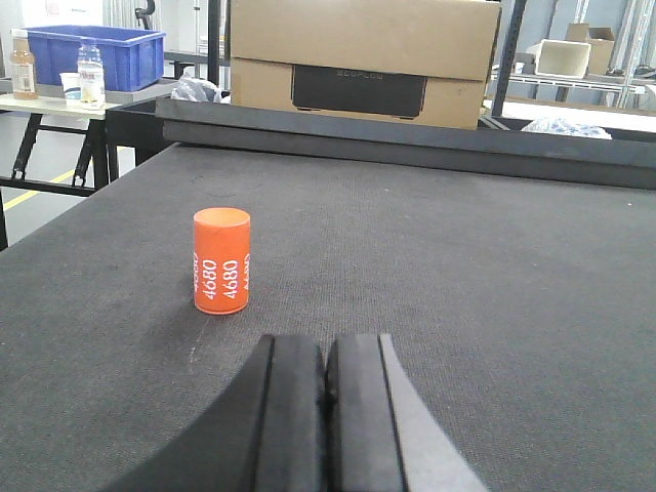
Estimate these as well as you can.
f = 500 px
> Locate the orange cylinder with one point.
(222, 261)
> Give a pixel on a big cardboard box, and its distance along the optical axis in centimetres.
(364, 62), 88.8 centimeters
